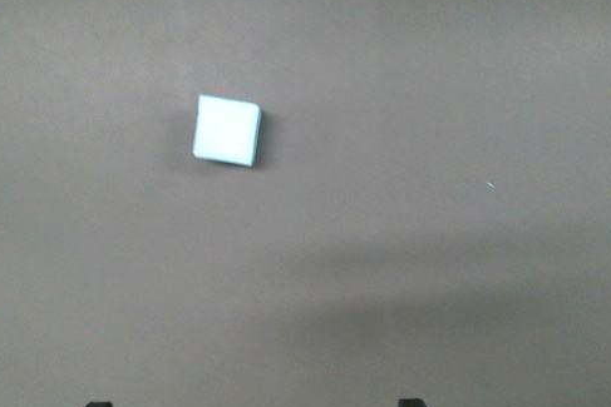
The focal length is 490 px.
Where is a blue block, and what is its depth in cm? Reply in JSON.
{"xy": [227, 123], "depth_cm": 47.2}
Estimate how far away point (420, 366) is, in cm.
60.5
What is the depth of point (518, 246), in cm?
57.4
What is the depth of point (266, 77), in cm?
52.6
